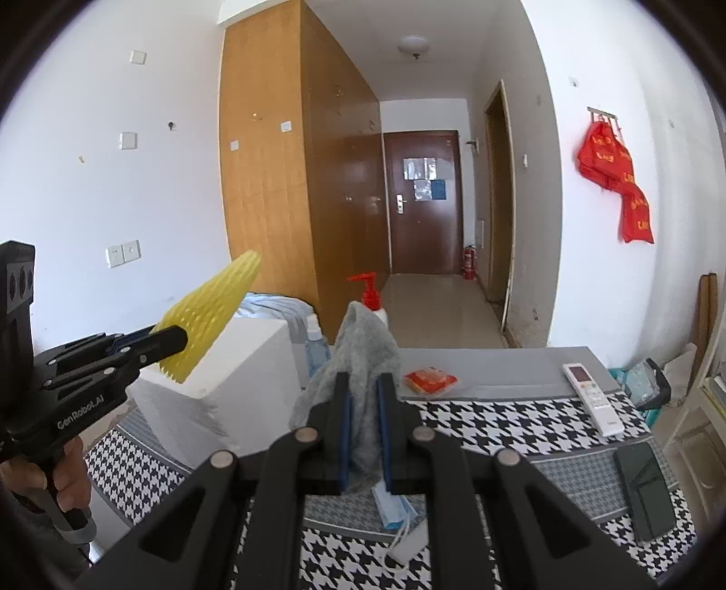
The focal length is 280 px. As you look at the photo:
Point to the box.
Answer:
(245, 377)

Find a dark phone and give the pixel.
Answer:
(645, 490)

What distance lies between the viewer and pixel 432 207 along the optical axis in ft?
11.601

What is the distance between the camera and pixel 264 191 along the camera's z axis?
1.392m

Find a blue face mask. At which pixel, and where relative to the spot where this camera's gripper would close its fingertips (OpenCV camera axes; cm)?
[393, 504], offset (2.9, 16.3, 10.2)

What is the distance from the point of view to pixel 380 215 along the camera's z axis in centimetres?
322.8

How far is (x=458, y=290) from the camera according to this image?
3.144 meters

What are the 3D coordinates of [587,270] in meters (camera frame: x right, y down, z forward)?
(1.104, -0.187, 1.032)

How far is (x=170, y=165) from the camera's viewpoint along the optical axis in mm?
1026

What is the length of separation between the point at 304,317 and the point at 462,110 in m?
3.507

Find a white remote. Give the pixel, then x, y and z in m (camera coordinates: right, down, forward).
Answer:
(592, 397), at (0.370, 0.144, 0.316)

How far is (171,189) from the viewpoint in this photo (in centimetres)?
106.9

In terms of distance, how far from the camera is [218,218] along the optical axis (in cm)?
144.6

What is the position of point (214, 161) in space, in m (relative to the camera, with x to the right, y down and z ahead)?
(-0.897, -0.886, 1.324)

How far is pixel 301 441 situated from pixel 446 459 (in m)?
0.039

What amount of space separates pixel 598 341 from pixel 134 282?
2371mm

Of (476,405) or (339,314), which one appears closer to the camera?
(476,405)

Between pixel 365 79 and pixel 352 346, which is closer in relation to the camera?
pixel 352 346

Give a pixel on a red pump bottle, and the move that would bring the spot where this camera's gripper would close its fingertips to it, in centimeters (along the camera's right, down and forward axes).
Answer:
[370,291], offset (0.9, -6.1, 26.8)

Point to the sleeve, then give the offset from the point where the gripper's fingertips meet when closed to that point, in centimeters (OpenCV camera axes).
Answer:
(209, 309), offset (-11.1, -3.6, 4.7)

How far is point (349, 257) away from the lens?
2.089 meters

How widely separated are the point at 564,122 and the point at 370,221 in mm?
2145
